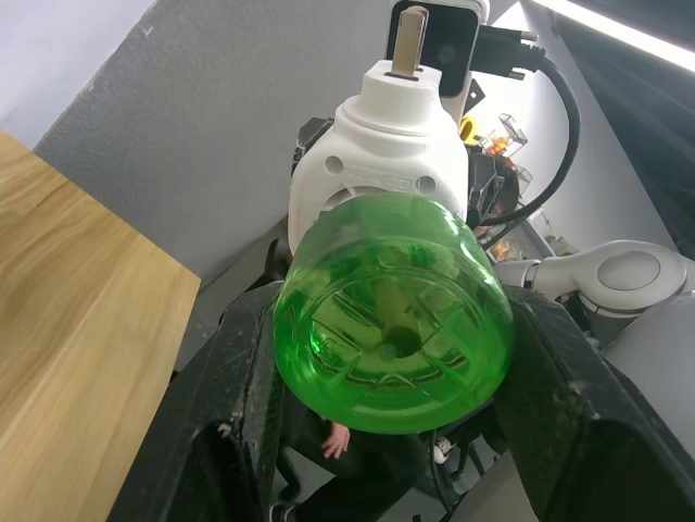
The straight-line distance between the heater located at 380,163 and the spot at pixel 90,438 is 33.2cm.
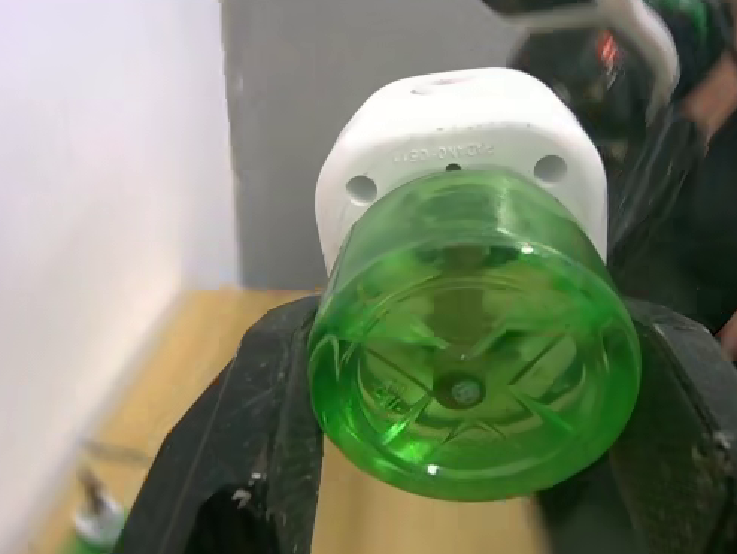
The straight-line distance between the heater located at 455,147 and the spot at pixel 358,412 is 4.8cm.
